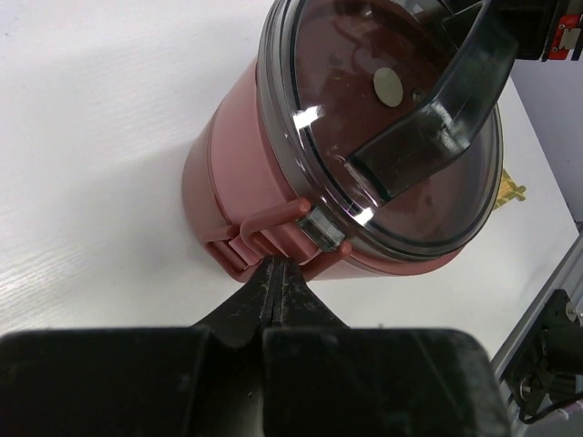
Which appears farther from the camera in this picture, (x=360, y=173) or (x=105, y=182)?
(x=105, y=182)

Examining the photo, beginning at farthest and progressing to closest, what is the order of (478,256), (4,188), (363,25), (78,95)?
(478,256), (78,95), (4,188), (363,25)

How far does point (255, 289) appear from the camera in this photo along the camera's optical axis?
10.4cm

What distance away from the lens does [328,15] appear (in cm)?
16.6

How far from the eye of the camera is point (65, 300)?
23.0cm

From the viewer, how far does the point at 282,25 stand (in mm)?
142

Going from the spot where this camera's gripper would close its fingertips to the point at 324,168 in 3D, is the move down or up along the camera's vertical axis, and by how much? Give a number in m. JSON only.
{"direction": "up", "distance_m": 0.037}

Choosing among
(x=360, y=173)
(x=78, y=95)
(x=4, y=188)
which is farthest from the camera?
(x=78, y=95)

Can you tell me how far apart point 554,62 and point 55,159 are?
27.81 inches

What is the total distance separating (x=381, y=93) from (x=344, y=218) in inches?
3.25

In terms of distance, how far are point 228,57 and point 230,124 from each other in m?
0.185

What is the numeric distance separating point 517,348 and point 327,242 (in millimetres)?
466

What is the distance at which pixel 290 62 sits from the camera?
137mm

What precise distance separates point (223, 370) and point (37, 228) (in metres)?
0.240

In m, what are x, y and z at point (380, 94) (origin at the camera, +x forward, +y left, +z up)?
(0.180, -0.044, 0.066)

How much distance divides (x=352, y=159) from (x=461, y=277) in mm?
363

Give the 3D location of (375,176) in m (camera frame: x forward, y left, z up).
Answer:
(0.133, -0.030, 0.018)

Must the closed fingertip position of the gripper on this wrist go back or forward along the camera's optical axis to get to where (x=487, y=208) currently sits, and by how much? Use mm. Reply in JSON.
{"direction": "forward", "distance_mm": 39}

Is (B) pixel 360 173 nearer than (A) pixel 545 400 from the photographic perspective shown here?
Yes

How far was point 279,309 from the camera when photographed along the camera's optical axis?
0.089 m

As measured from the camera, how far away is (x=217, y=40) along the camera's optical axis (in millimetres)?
318

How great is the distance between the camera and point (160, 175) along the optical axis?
274mm

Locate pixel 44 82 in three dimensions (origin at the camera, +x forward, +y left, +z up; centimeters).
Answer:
(24.4, 17.3, 9.8)

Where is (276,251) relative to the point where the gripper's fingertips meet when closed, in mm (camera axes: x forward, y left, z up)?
(8, 2, 4)

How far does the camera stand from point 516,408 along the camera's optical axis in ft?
1.470

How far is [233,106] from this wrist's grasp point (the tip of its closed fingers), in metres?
0.078

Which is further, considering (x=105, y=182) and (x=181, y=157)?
(x=181, y=157)
